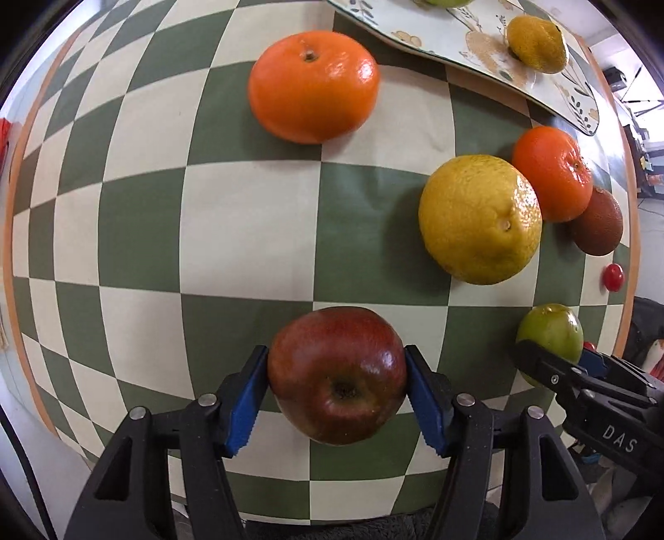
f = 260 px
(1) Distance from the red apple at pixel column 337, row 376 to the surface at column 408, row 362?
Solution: About 1.3 in apart.
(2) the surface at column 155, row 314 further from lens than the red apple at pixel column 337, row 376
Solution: Yes.
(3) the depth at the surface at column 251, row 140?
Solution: Its depth is about 4.7 in.
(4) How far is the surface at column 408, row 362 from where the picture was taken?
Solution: 4.0 in from the camera.
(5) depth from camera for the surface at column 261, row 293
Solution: 5.3 in or so.
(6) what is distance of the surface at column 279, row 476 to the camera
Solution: Around 6.2 in.
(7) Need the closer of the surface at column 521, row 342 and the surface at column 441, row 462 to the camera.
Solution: Pretty sure it's the surface at column 521, row 342.
